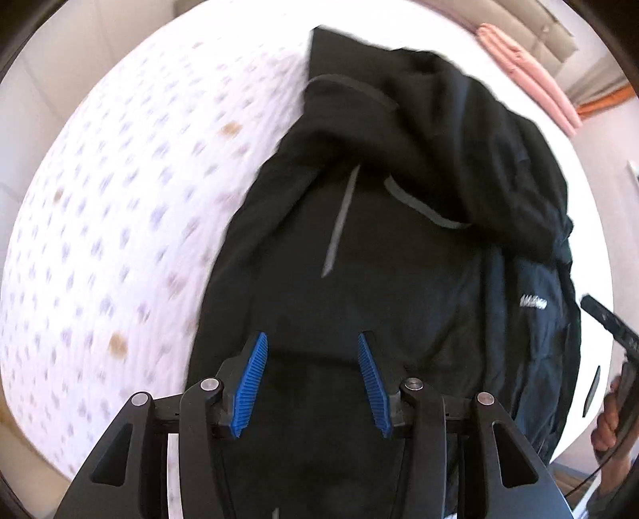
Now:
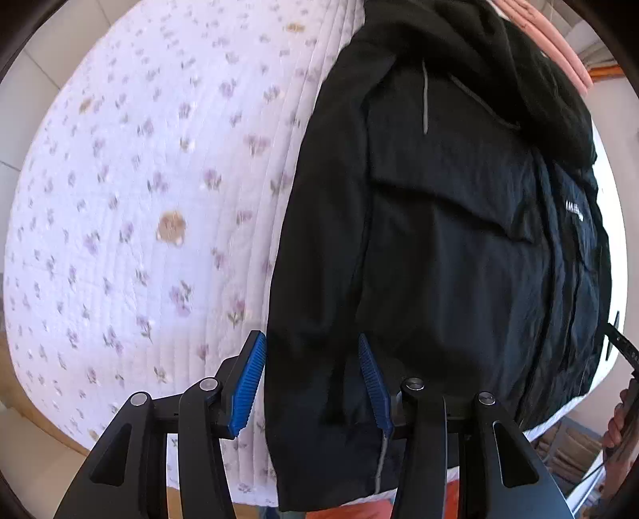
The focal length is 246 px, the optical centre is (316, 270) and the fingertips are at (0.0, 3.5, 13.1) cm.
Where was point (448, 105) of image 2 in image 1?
[367, 227]
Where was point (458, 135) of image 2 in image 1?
[370, 266]
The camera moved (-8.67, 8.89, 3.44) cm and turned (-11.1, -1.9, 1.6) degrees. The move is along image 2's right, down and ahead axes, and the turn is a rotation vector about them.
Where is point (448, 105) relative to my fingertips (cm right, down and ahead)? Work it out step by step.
In image 1: (367, 227)
Lens distortion: too large to triangulate
Estimated depth ≈ 19.5 cm
Right of the camera ≈ 14.5 cm
Down from the camera ≈ -18.1 cm
From the fingertips = (right, down, depth) - fingertips = (14.5, -18.1, 19.5) - (0.0, 3.5, 13.1) = (14.5, -21.6, 6.4) cm
Between the fingers? no
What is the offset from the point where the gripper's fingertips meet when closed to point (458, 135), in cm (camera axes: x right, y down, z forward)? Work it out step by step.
In image 1: (370, 266)
Lens distortion: too large to triangulate
Estimated depth ≈ 19.3 cm
Right of the camera ≈ 14.6 cm
Down from the camera ≈ -13.8 cm
From the fingertips = (right, down, depth) - fingertips = (14.6, -13.8, 19.3) - (0.0, 3.5, 13.1) = (14.6, -17.3, 6.2) cm
Between the fingers? no
